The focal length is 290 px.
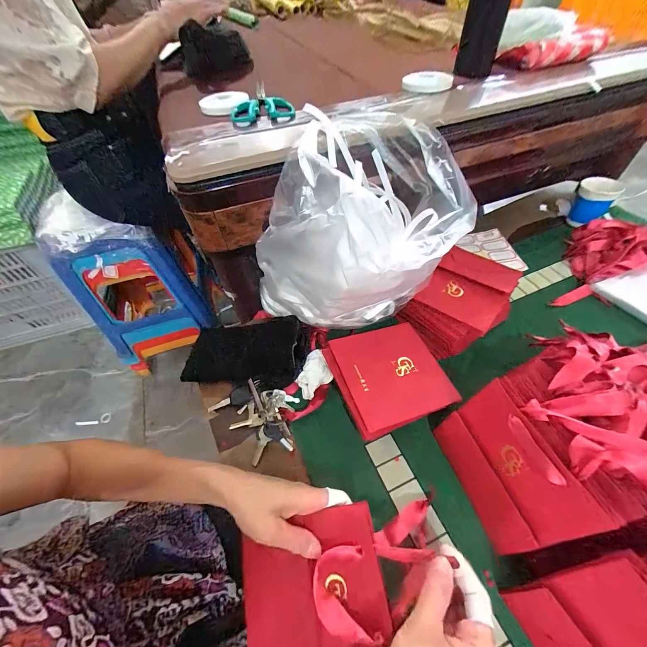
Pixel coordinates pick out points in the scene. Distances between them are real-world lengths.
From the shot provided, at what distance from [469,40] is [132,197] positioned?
2.506 feet

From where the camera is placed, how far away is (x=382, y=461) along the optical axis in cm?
38.9

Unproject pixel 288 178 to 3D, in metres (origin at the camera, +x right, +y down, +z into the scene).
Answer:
(-0.046, -0.189, 0.383)

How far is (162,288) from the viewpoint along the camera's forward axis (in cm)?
117.7

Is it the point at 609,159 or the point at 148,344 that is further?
the point at 148,344

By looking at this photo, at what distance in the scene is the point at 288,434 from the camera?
419 millimetres

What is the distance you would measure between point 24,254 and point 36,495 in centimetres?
101.6

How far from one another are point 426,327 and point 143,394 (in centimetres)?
100.1

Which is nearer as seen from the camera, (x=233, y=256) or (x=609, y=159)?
(x=609, y=159)

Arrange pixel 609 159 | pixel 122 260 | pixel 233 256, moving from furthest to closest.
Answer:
pixel 233 256, pixel 122 260, pixel 609 159

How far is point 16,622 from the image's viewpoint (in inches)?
8.09

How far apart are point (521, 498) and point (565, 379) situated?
5.21 inches

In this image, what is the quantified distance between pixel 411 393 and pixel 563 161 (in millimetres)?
545

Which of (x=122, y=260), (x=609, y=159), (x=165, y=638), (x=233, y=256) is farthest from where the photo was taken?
(x=233, y=256)

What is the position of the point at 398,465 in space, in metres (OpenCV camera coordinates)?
(0.099, 0.186, 0.385)

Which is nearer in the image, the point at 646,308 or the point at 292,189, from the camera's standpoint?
the point at 292,189

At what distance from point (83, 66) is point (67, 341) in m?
1.069

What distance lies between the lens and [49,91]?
50.8 cm

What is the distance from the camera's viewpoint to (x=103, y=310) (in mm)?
873

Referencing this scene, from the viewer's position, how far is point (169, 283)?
86.5cm

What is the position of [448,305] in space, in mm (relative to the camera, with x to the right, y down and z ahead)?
(192, -28, 449)

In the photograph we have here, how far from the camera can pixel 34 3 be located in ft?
1.419

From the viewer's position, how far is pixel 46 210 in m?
0.768
